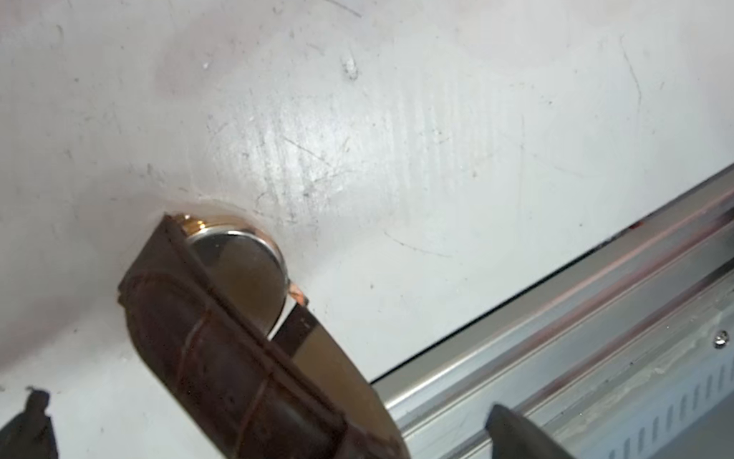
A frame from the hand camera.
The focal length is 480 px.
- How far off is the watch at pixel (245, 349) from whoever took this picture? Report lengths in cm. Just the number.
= 9.0
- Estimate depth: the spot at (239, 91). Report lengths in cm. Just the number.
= 11.6
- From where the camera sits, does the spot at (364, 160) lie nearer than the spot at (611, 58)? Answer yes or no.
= yes
